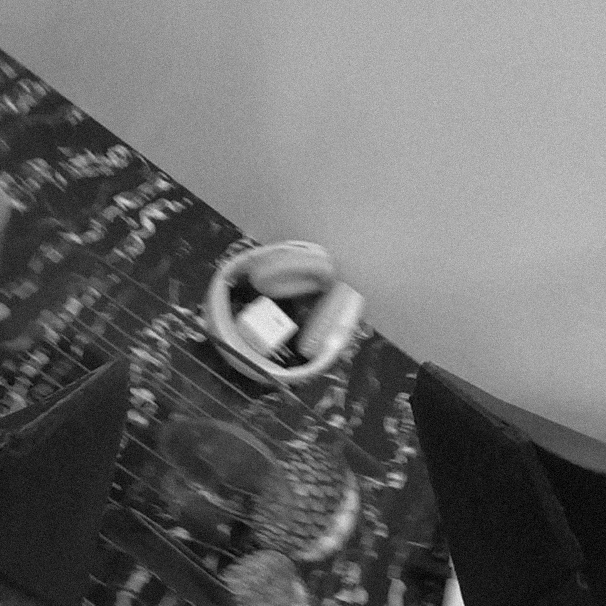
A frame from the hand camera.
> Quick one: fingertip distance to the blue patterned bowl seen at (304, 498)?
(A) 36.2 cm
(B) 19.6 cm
(A)
